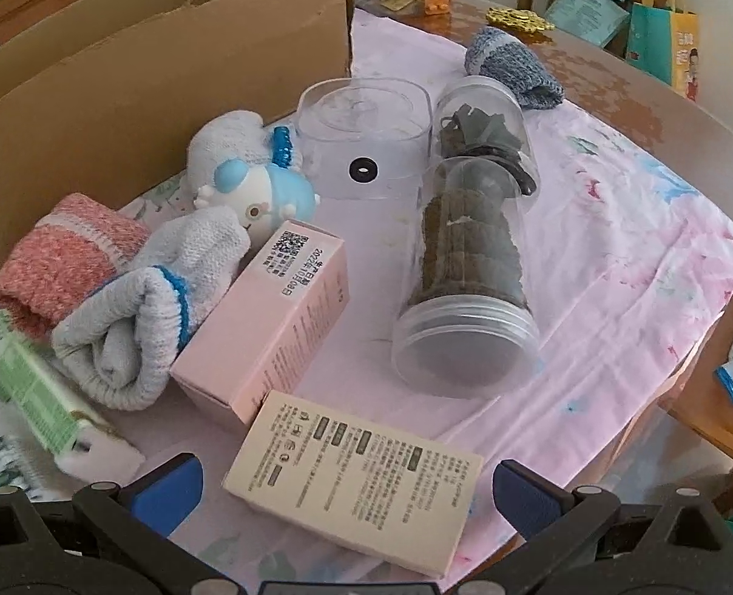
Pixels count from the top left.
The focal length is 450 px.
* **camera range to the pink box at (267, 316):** 0.15 metres.
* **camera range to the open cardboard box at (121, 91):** 0.20 metres.
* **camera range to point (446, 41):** 0.38 metres.
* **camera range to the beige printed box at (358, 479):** 0.13 metres.
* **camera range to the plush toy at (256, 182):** 0.18 metres.
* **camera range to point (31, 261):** 0.16 metres.
